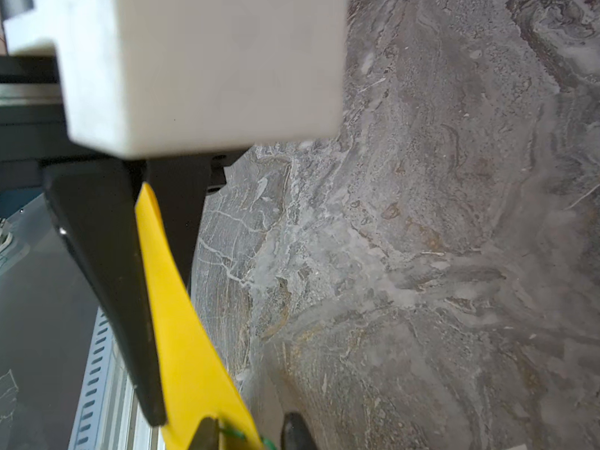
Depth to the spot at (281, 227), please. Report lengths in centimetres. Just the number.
37.8
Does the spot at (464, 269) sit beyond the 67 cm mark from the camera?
no
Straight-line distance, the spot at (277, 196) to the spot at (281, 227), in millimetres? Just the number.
42
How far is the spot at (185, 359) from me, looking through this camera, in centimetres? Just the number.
9.8
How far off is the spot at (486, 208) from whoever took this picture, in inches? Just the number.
11.4
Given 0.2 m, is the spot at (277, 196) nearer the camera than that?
no
